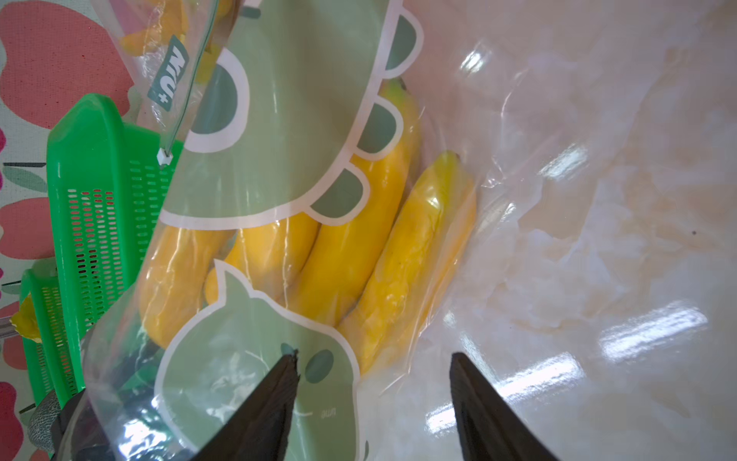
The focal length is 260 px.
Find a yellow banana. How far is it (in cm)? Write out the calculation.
Pixel: (270, 252)
Edge pixels: (250, 281), (287, 218)
Size in the image = sqrt((287 - 250)^2 + (281 - 218)^2) = 73 px
Actual size ≈ 3.2 cm
Distance = focal length * actual size / size in the image = 260 * 3.2 / 73 = 11.4 cm
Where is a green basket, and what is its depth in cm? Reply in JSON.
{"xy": [124, 193], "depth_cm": 23.8}
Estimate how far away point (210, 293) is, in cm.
12.1
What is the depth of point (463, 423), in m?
0.08
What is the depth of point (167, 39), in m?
0.22
